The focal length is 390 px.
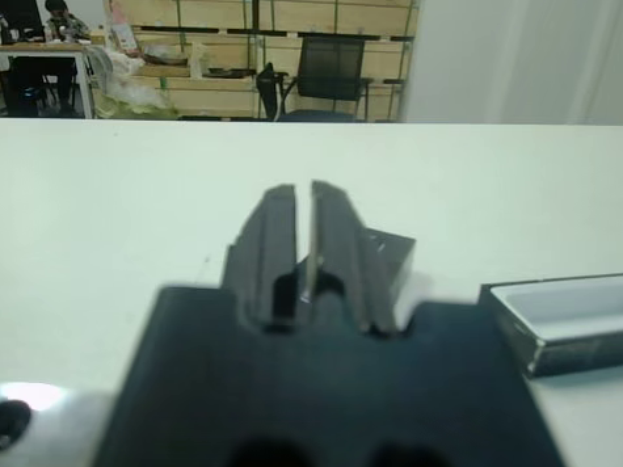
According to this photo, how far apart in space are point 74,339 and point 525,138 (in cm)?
69.9

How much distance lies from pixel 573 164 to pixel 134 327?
56.7 centimetres

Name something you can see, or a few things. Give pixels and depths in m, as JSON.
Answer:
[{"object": "person", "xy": [62, 16], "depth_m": 2.902}]

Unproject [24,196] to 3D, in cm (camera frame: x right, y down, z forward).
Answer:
(-27.5, -3.6, 36.0)

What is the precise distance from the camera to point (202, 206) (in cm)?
35.5

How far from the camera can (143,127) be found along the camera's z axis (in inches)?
24.49

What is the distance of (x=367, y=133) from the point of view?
2.129ft

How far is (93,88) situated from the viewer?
2.295m

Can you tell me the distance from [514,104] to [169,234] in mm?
2676

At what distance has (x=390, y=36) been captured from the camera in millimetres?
2496

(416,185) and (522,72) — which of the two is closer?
(416,185)

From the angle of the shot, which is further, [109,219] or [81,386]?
[109,219]

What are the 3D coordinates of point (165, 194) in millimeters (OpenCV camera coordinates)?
(-143, -38, 375)

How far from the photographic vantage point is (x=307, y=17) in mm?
2432

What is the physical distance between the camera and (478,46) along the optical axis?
7.695ft

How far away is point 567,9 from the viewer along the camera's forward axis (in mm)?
2163

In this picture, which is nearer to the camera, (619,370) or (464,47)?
(619,370)

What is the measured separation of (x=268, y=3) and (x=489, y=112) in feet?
5.154
